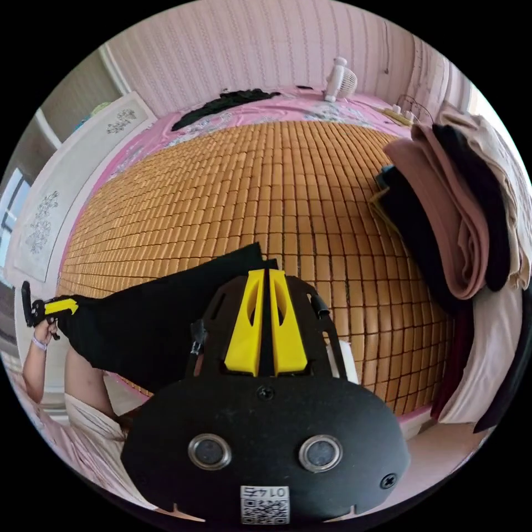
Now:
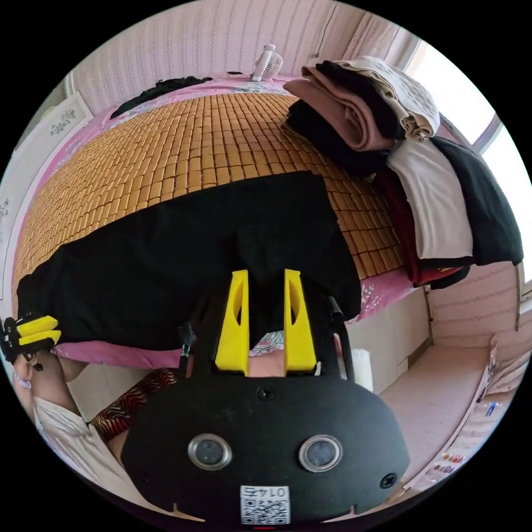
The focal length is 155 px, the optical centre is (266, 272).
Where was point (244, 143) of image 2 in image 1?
[321, 234]
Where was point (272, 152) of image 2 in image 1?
[354, 258]
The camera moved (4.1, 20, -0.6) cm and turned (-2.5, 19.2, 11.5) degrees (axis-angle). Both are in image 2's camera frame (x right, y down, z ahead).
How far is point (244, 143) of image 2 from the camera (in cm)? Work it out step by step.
Same point in image 1: (321, 234)
Lens distortion: too large to triangulate
Estimated depth: about 27.9 cm
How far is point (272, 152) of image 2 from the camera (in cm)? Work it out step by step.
Same point in image 1: (354, 258)
Lens distortion: too large to triangulate
Estimated depth: about 27.7 cm
